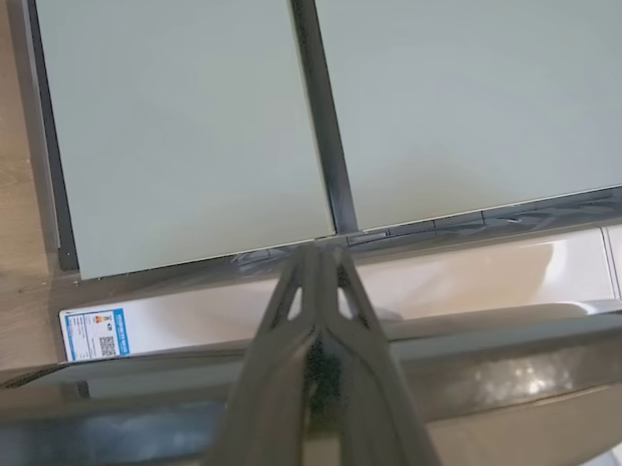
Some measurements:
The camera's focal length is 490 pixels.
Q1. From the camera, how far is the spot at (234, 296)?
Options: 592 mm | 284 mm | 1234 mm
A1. 592 mm

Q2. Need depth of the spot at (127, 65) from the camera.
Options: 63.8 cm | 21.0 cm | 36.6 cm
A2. 63.8 cm

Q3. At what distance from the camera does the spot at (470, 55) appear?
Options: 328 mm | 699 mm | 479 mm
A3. 479 mm

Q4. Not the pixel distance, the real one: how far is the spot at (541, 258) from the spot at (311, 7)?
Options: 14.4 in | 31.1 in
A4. 14.4 in

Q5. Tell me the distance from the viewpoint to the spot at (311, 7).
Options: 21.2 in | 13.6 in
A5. 21.2 in

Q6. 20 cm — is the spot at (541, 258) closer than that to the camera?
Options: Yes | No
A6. No

